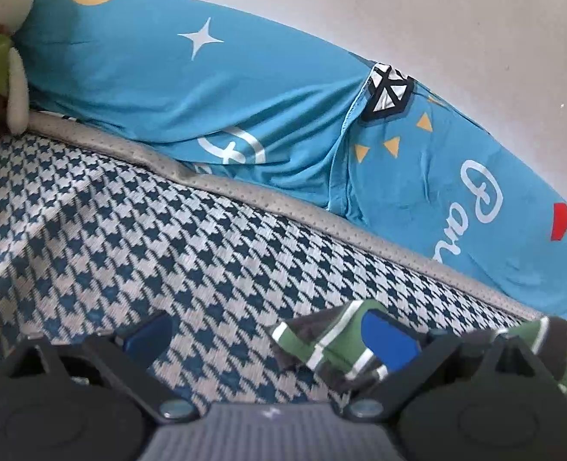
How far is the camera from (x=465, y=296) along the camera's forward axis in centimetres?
33.5

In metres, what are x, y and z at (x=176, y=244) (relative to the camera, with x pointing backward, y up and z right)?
(-0.241, -0.011, -0.083)

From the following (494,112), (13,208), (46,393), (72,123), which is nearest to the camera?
(46,393)

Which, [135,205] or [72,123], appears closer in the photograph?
[135,205]

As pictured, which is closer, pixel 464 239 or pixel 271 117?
pixel 271 117

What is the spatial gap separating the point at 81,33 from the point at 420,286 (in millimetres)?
477

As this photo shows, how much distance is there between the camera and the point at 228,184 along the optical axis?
1.038ft

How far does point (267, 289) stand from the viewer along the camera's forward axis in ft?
0.796

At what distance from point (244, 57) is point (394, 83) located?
6.14 inches

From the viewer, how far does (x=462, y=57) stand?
0.314 m

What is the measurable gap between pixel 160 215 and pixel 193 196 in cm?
4.5

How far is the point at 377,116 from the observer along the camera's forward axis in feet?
0.980

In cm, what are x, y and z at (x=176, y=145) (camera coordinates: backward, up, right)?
(-31.7, 8.9, -11.2)

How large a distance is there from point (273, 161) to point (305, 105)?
0.064 meters

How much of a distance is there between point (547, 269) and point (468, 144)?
0.242m

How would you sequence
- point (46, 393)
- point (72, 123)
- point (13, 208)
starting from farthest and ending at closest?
point (72, 123) → point (13, 208) → point (46, 393)

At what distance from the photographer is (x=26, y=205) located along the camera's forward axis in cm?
20.8

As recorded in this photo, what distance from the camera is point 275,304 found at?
23.6cm

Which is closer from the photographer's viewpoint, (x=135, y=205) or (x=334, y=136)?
(x=135, y=205)

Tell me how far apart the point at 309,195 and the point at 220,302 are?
0.158 meters

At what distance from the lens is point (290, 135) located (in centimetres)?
30.8

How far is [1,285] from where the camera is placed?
0.149m

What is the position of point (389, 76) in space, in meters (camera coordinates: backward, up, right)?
(-0.298, 0.162, 0.112)
